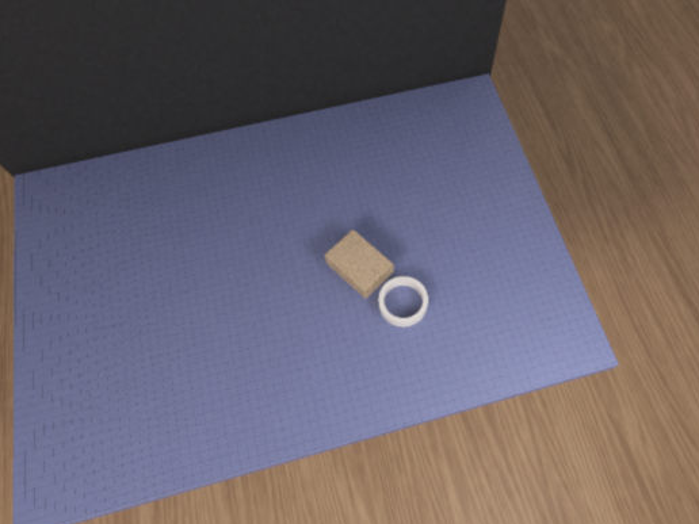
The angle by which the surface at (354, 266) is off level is 0 deg.
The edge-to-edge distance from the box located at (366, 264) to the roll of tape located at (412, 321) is 1.3 centimeters.
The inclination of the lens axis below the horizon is 65 deg.
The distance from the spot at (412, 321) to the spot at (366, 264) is 14.0 centimeters.
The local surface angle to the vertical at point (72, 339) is 90 deg.
